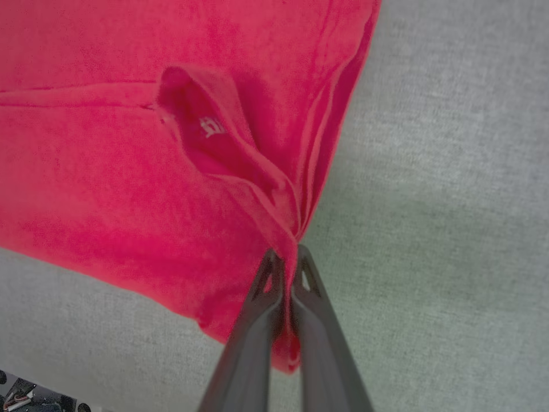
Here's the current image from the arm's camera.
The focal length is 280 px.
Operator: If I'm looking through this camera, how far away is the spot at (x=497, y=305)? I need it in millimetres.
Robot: 125 mm
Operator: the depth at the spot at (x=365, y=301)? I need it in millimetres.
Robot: 134 mm
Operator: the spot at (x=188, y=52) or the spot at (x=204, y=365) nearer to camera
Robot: the spot at (x=188, y=52)
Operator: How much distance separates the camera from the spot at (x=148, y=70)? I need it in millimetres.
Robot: 132 mm
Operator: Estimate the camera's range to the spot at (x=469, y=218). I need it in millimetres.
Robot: 123 mm
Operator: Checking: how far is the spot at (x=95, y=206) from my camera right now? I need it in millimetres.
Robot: 144 mm
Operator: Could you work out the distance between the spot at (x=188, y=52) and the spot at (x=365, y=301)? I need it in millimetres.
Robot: 142 mm
